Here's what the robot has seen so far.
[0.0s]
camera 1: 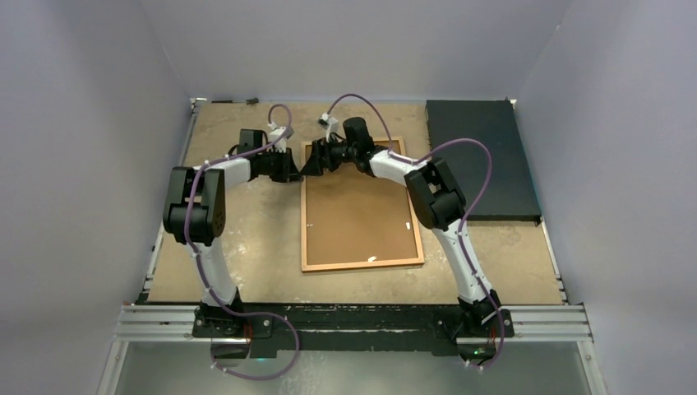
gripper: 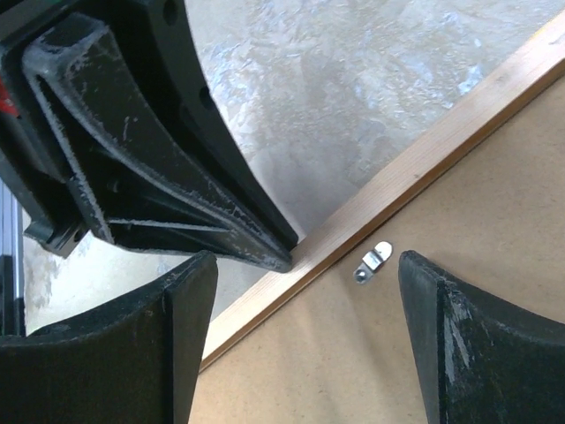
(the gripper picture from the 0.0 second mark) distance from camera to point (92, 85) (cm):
10.4
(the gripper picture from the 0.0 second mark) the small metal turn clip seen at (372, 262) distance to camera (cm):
16.4
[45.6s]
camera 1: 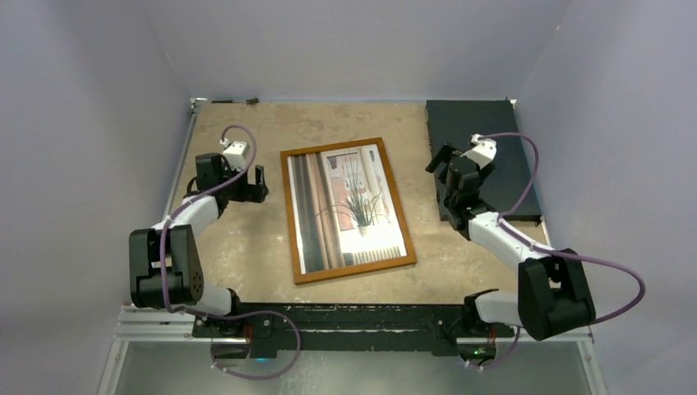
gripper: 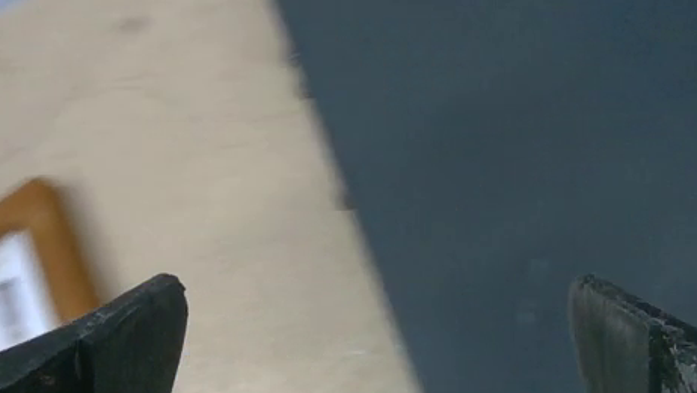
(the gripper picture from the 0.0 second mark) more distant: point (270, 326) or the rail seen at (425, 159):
point (270, 326)
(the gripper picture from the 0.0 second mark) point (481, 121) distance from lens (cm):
13.9
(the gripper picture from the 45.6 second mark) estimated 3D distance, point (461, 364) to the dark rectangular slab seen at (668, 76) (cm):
14.3
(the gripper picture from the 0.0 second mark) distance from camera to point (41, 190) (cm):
14.2
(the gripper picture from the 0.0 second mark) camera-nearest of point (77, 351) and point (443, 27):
point (77, 351)
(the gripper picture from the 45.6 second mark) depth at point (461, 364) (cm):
23.9
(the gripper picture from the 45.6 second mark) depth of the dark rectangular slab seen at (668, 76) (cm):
25.9
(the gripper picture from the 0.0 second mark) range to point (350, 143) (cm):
19.7
